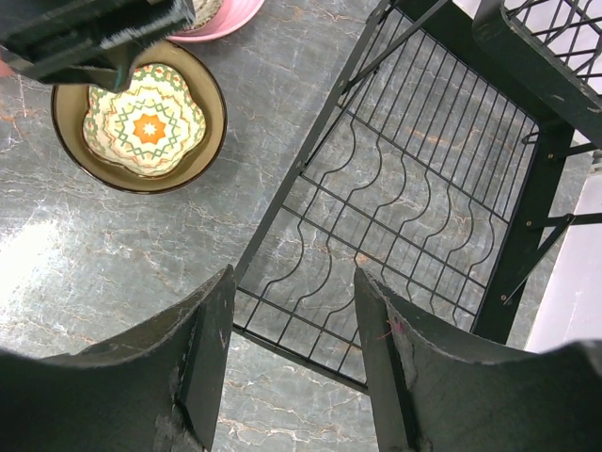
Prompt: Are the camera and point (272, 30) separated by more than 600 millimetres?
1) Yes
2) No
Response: 2

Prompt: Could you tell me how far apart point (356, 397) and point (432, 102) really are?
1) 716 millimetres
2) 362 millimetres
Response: 2

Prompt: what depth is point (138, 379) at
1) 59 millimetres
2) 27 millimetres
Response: 1

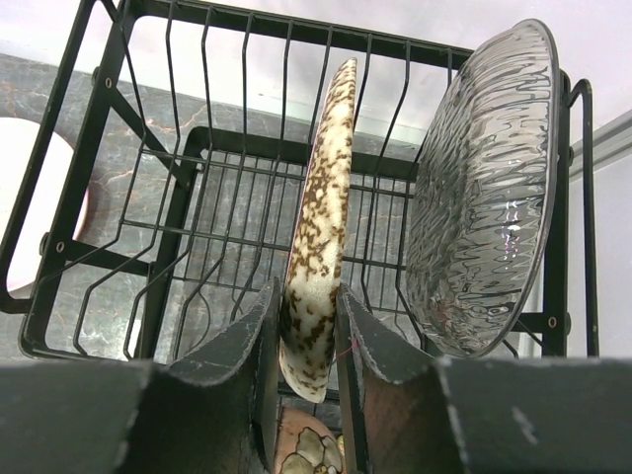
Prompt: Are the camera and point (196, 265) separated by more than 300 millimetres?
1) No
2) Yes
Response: 2

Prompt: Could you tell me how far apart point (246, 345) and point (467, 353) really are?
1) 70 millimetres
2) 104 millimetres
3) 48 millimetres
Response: 2

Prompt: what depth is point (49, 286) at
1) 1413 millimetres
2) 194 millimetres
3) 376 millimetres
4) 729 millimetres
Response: 2

